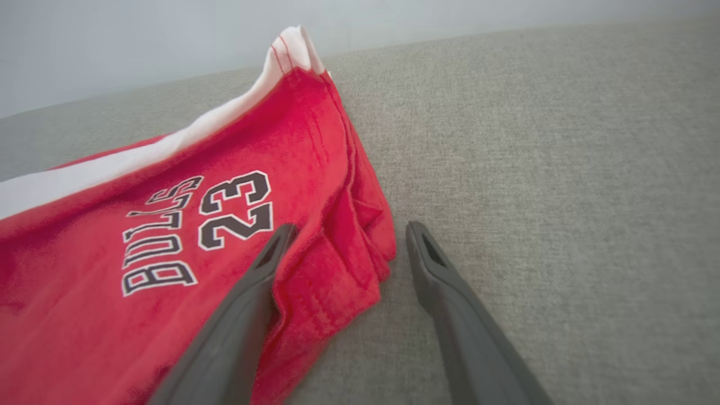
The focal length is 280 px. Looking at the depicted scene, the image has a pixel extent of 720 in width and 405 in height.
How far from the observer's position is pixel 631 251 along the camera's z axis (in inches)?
3.29

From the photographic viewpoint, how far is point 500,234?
0.096 meters

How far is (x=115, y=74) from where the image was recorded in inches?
16.07

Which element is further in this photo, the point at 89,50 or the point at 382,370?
the point at 89,50

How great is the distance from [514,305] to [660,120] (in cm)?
10.0

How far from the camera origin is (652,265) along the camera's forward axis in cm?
8.0

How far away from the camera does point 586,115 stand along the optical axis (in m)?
0.113

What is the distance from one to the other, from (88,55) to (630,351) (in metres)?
0.644

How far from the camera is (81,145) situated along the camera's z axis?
0.224 meters

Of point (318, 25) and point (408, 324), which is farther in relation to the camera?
point (318, 25)

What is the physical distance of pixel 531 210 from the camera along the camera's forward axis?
98 millimetres

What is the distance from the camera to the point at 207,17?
325mm

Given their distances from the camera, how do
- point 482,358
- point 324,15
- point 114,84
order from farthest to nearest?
point 114,84, point 324,15, point 482,358

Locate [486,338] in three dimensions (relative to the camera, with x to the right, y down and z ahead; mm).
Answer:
(30, 27, 65)

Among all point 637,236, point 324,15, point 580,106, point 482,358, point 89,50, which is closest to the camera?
point 482,358

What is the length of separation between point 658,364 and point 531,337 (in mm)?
32

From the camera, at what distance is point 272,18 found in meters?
0.319

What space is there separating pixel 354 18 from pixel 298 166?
275mm

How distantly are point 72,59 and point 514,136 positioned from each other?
62.0 centimetres

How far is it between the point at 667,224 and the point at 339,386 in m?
0.119

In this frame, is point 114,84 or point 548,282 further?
point 114,84

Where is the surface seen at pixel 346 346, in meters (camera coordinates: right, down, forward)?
(-0.005, 0.041, 0.092)

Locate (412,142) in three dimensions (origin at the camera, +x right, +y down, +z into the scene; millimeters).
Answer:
(23, -39, 128)
